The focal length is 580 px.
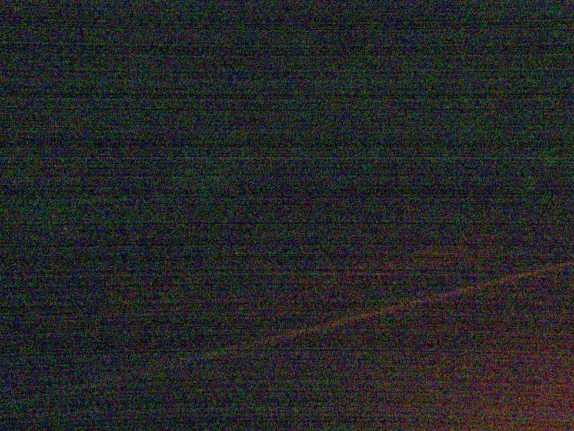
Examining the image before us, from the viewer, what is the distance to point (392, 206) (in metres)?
10.4

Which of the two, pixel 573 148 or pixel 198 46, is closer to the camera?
pixel 198 46

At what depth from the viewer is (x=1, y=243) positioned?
6540 mm

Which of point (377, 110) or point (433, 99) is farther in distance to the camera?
point (433, 99)

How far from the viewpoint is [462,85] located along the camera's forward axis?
15399 mm

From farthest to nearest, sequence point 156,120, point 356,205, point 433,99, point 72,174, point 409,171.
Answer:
point 433,99, point 409,171, point 356,205, point 156,120, point 72,174

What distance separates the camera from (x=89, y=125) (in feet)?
24.5

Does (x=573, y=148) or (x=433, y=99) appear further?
(x=573, y=148)

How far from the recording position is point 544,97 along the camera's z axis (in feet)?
49.2

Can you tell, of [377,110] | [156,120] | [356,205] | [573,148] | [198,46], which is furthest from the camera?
[573,148]

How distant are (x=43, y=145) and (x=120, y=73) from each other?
1.52 metres

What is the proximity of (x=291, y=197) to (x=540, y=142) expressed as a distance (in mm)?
8279

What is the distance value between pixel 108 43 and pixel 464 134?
8.43m

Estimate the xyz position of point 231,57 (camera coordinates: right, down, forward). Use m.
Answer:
(-0.94, -2.55, 9.70)

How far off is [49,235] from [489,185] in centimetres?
1091

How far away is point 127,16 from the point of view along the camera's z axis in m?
7.72

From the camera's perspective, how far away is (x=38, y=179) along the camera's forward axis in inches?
265

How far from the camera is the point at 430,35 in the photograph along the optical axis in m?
15.7

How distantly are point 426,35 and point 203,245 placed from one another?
1098 centimetres

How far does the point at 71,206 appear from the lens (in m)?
6.87

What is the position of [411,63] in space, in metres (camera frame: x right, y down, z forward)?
(3.22, -3.77, 14.75)

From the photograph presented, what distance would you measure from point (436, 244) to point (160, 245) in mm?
3715

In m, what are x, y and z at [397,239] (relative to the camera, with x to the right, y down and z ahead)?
(1.69, 0.34, 8.95)
